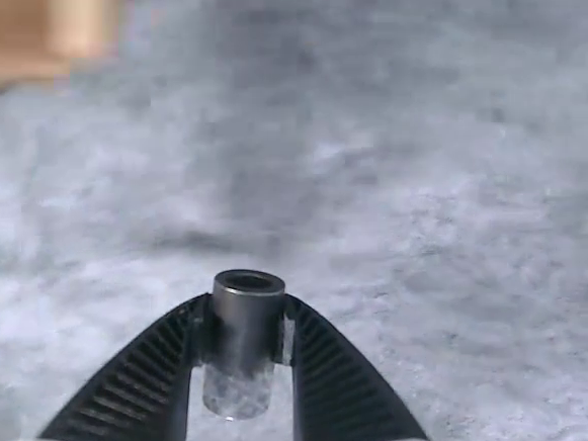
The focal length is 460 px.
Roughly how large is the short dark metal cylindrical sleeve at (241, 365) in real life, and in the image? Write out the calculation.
Physical span ~ 3.9 cm
Endpoints: (236, 418), (251, 270)
Apparent span = sqrt((251 - 236)**2 + (418 - 270)**2) = 149 px
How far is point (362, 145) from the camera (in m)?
0.126
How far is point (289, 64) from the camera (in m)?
0.111
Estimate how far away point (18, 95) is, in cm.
11.3
